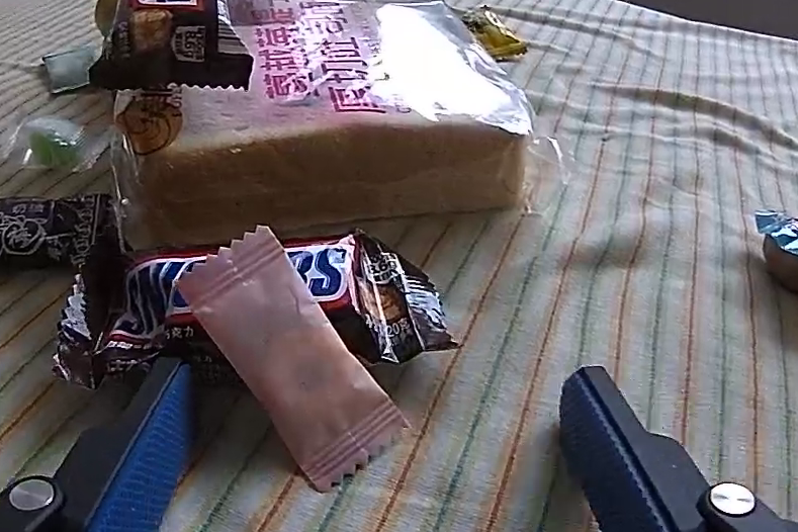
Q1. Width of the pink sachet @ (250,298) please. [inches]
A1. The pink sachet @ (250,298): about 0.8 inches.

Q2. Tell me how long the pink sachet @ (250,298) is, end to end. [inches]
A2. It's about 1.9 inches long.

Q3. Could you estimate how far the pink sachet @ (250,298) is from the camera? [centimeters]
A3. 11.0 centimeters or so.

